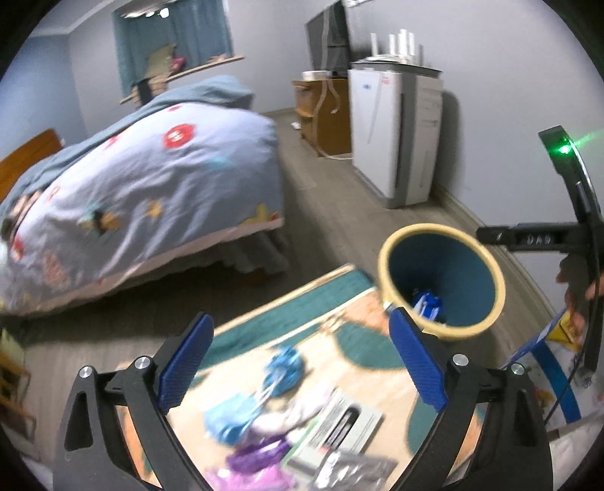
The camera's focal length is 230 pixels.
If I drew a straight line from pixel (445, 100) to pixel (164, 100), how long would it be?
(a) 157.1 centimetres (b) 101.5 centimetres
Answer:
(b) 101.5 centimetres
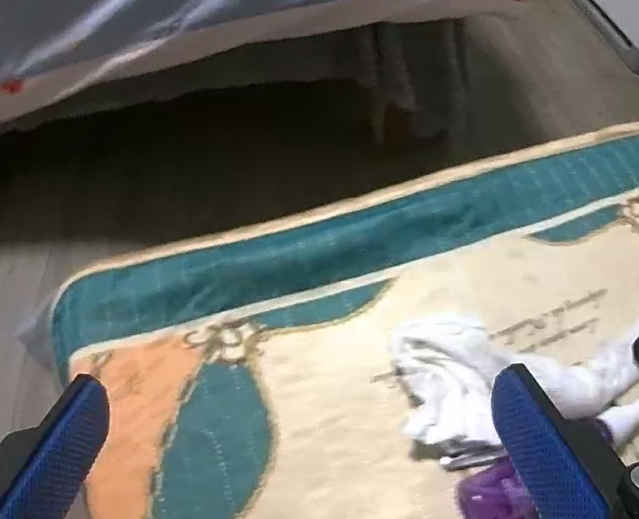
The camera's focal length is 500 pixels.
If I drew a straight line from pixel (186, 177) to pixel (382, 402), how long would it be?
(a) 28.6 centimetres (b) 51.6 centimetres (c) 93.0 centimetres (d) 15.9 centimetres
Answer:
(b) 51.6 centimetres
